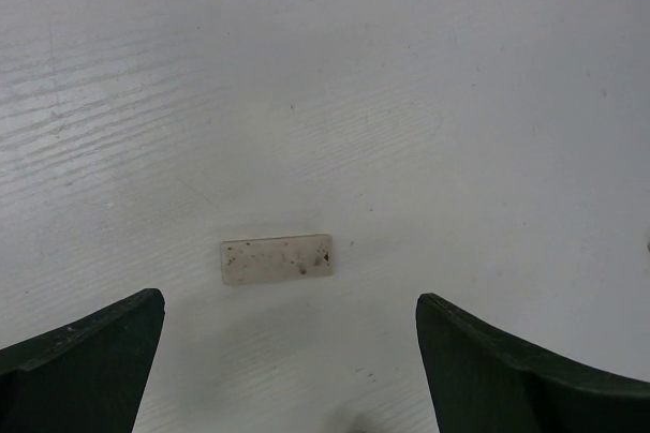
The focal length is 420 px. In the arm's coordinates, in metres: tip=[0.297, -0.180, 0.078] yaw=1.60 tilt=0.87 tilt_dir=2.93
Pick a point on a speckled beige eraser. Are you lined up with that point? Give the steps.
Speckled beige eraser: pixel (267, 260)
Spot straight below the gripper: (262, 283)
Error right in the picture: about 0.002 m
Error up in the picture: about 0.011 m
Picture right, in the arm's axes = (cos(yaw), sin(yaw)) = (cos(1.60), sin(1.60)) = (-0.029, 1.000)
Picture up, in the arm's axes = (-sin(yaw), cos(yaw)) = (-1.000, -0.029)
Move = error right * picture right + error up * picture up = 0.002 * (-0.029, 1.000) + 0.011 * (-1.000, -0.029) = (-0.011, 0.002) m
New position = tip + move = (0.297, -0.180) + (-0.011, 0.002) = (0.286, -0.178) m
Length of the move = sqrt((-0.011)^2 + 0.002^2) = 0.011 m
Lined up (within 0.02 m)? 0.011 < 0.02, so yes
